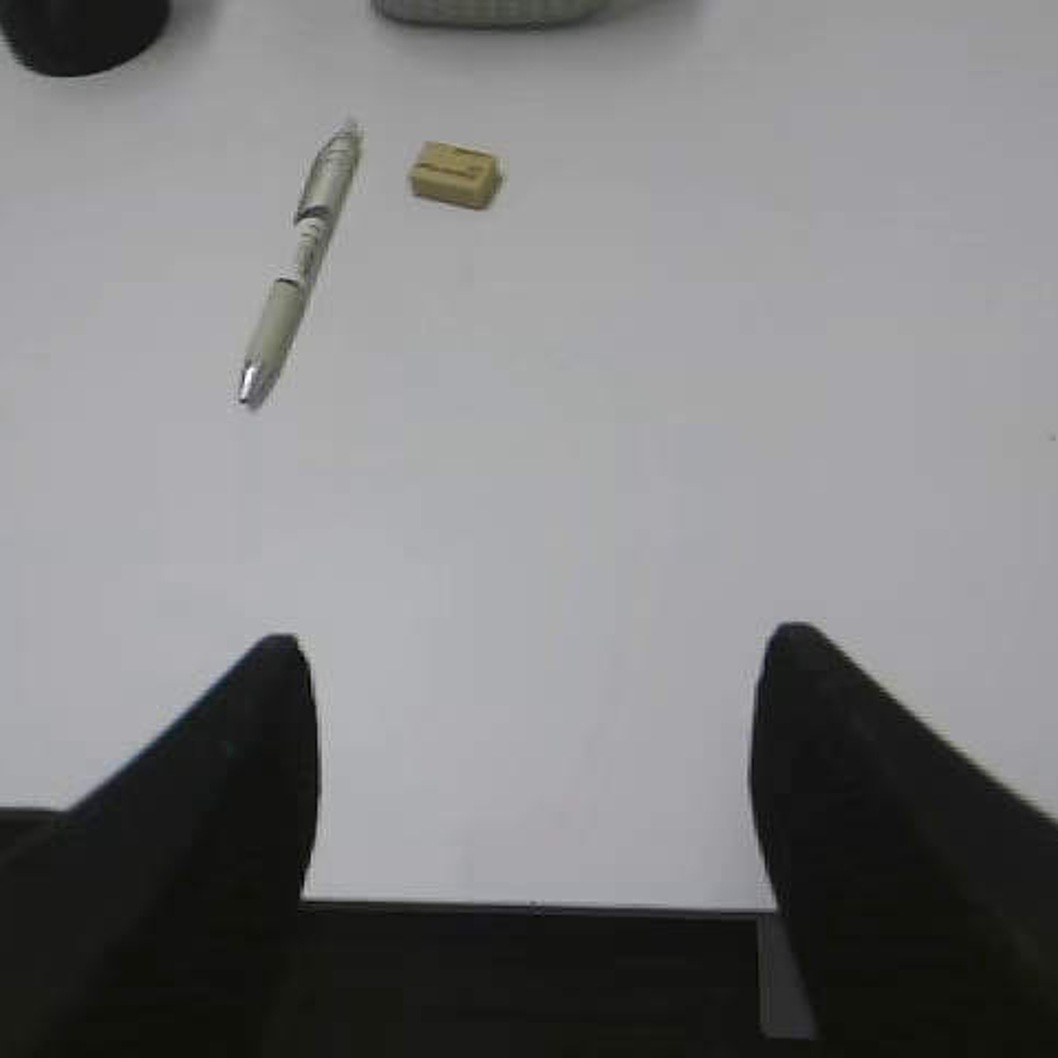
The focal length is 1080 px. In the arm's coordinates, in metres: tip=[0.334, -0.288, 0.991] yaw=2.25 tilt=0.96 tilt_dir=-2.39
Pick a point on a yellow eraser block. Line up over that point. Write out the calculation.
Yellow eraser block: pixel (448, 175)
Going straight down, the gripper lands at: (615, 976)
Offset right in the image ~ -0.050 m
Offset up in the image ~ 0.290 m
Image right, in the arm's axes = (cos(yaw), sin(yaw)) = (cos(2.25), sin(2.25)) = (-0.628, 0.778)
Image up, in the arm's axes = (-sin(yaw), cos(yaw)) = (-0.778, -0.628)
Move = offset right * image right + offset up * image up = -0.050 * (-0.628, 0.778) + 0.290 * (-0.778, -0.628) = (-0.194, -0.221) m
New position = tip + move = (0.334, -0.288) + (-0.194, -0.221) = (0.140, -0.509) m
Distance to move = sqrt((-0.194)**2 + (-0.221)**2) = 0.294 m
Already lined up (within 0.02 m)? 0.294 >= 0.02, so no
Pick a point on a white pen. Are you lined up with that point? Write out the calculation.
White pen: pixel (327, 188)
Going straight down, the gripper lands at: (615, 976)
Offset right in the image ~ -0.100 m
Offset up in the image ~ 0.290 m
Image right, in the arm's axes = (cos(yaw), sin(yaw)) = (cos(2.25), sin(2.25)) = (-0.628, 0.778)
Image up, in the arm's axes = (-sin(yaw), cos(yaw)) = (-0.778, -0.628)
Move = offset right * image right + offset up * image up = -0.100 * (-0.628, 0.778) + 0.290 * (-0.778, -0.628) = (-0.163, -0.260) m
New position = tip + move = (0.334, -0.288) + (-0.163, -0.260) = (0.171, -0.548) m
Distance to move = sqrt((-0.163)**2 + (-0.260)**2) = 0.307 m
Lined up (within 0.02 m)? 0.307 >= 0.02, so no
